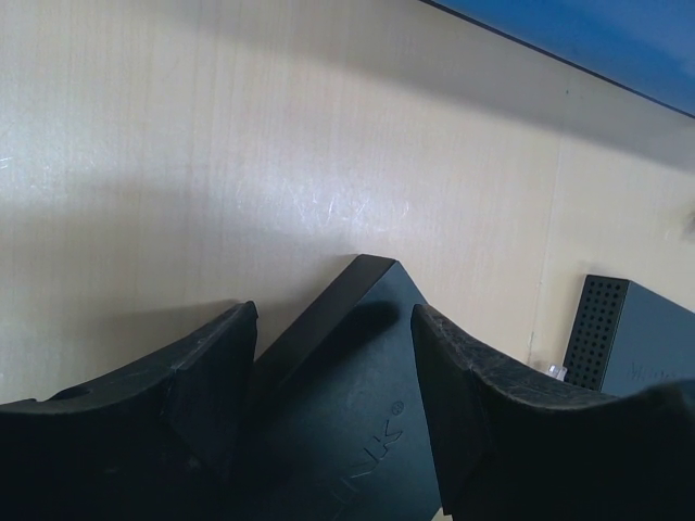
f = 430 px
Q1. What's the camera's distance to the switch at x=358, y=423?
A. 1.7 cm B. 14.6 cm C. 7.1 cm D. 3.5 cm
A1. B

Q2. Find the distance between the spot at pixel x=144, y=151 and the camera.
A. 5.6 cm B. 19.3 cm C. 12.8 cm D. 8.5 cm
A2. C

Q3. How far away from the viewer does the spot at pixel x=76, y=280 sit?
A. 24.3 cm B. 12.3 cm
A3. B

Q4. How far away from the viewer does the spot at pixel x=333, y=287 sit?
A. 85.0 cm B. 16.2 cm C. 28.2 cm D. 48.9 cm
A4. B

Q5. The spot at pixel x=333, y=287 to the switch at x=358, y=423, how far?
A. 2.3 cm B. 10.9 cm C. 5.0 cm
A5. C

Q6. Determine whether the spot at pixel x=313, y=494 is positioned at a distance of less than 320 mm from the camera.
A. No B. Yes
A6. B

